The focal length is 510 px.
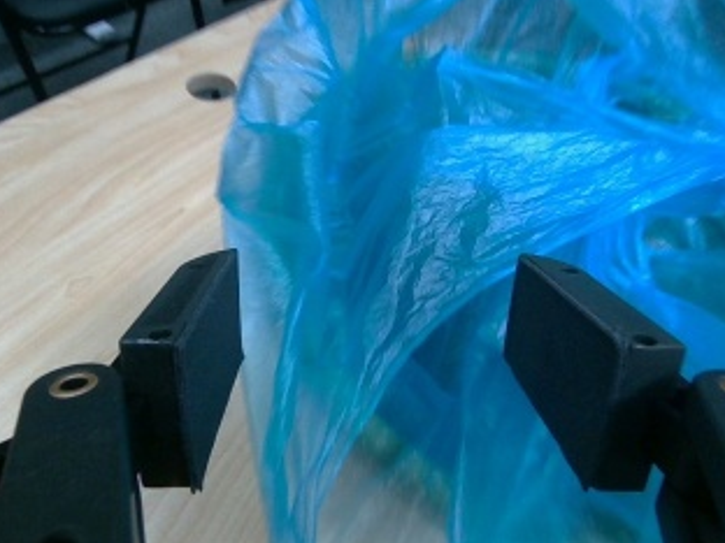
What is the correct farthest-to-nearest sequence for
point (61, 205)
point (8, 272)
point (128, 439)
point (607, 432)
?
1. point (61, 205)
2. point (8, 272)
3. point (607, 432)
4. point (128, 439)

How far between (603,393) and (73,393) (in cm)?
7.5

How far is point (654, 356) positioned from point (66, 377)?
82 mm

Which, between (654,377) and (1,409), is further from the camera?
(1,409)

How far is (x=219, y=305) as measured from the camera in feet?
0.29

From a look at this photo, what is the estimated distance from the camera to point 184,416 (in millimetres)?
72

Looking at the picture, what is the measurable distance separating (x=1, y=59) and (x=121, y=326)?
4.745 feet

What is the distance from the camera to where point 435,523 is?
29.4 centimetres

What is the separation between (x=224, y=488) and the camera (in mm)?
283

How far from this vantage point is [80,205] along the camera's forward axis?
1.272 ft

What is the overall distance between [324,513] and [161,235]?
236 millimetres

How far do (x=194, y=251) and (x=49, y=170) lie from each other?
15.1 cm

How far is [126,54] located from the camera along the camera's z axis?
135.8 centimetres

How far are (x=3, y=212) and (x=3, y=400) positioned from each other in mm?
160

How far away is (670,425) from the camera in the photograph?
0.07 meters

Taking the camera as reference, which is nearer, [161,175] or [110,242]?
[110,242]

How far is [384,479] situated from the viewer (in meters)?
0.30

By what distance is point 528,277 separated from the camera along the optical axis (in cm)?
10.1

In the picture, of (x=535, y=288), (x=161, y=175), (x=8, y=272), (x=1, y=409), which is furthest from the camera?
(x=161, y=175)

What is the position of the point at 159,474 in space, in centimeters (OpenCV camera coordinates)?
(-3.1, 3.1, 7.5)

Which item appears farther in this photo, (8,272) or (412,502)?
(8,272)

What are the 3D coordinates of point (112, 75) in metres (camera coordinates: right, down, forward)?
(-0.254, -0.200, 0.496)

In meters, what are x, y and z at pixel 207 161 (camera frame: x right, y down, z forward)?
(-0.139, -0.099, 0.443)
